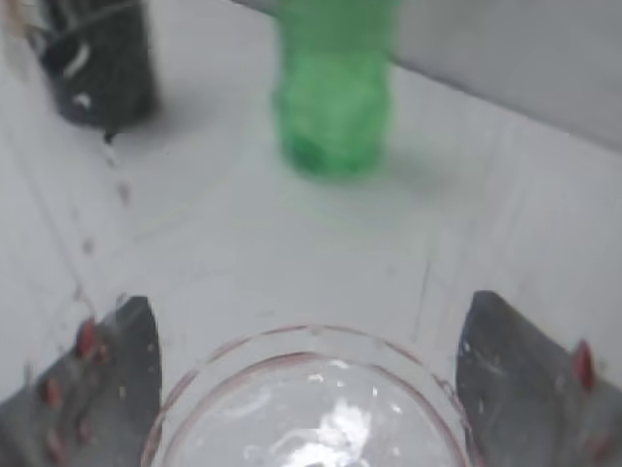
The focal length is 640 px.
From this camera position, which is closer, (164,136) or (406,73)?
(164,136)

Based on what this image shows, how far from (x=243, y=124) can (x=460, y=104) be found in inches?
5.07

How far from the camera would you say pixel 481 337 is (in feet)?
0.360

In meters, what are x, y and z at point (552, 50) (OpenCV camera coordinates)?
(0.130, -0.099, 0.347)

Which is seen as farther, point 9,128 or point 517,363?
point 9,128

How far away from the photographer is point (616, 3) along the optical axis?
0.316 m

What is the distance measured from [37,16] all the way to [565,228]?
247mm

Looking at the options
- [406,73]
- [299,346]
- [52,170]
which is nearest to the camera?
[299,346]

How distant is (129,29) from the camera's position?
286 mm

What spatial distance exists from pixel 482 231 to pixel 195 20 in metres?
0.258

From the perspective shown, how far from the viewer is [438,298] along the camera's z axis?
255 millimetres

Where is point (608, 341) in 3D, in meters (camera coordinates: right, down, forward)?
(0.111, 0.040, 0.244)

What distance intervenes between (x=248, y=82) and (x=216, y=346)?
19.5 centimetres

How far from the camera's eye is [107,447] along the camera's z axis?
0.304 feet

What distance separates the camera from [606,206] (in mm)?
308

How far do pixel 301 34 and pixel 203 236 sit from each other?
9.2 centimetres

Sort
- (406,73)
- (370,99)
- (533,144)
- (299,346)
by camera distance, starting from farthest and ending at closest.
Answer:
(406,73) > (533,144) > (370,99) > (299,346)

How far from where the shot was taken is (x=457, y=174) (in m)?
0.319

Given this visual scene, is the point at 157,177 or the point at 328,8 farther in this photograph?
the point at 157,177

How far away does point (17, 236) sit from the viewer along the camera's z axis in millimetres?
264

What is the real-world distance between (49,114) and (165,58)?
3.34 inches

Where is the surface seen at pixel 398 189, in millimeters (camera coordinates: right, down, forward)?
(42, -21, 307)

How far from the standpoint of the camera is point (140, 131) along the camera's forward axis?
32.9 cm
